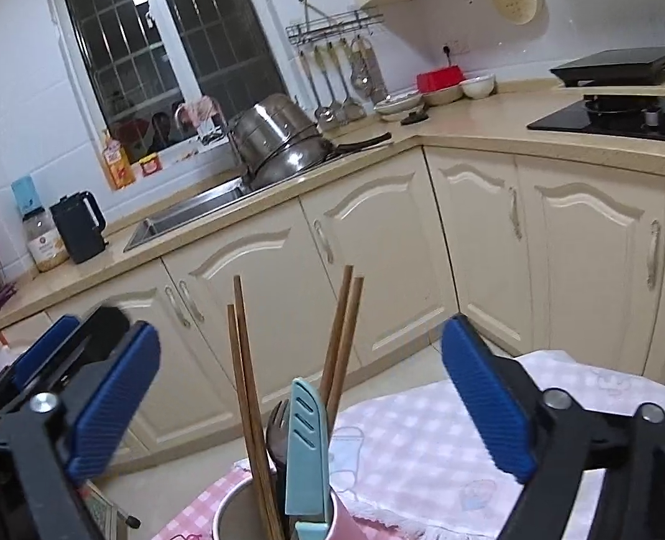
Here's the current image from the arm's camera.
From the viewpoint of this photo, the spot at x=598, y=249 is 669 millimeters away.
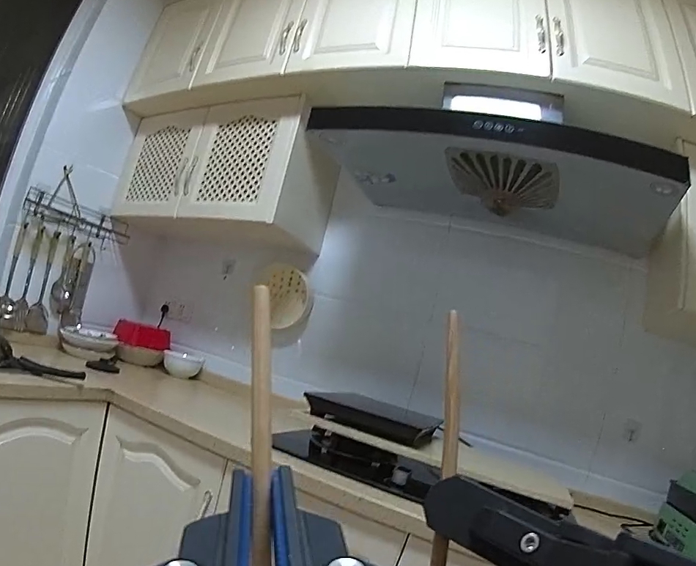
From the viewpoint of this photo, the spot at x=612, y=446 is 1073 millimeters away.
